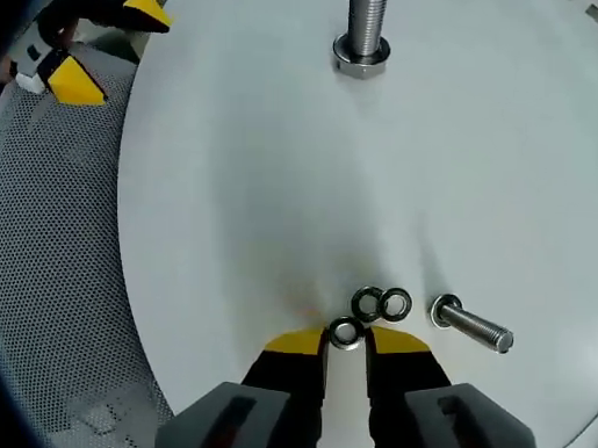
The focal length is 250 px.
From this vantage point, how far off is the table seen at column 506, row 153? 11.6 cm or so.
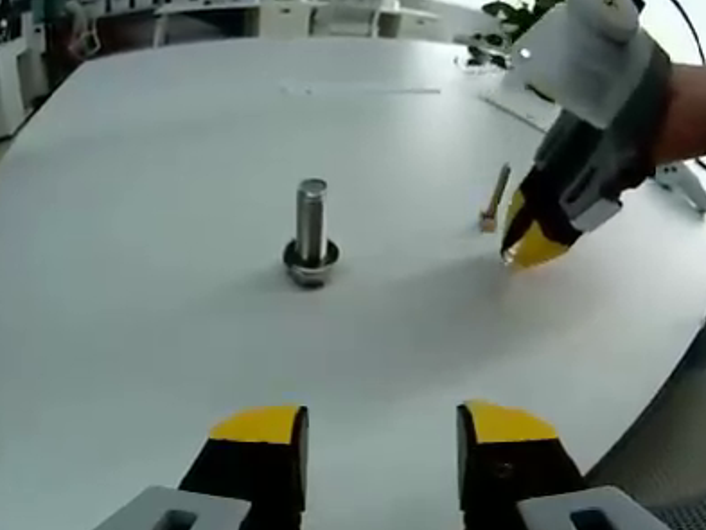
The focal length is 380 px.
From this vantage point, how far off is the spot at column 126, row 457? 14.9 cm or so.
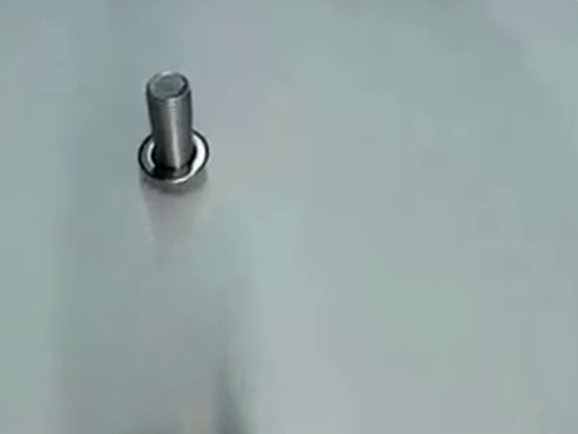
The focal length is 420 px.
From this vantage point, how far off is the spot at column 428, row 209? 25.0 cm or so.
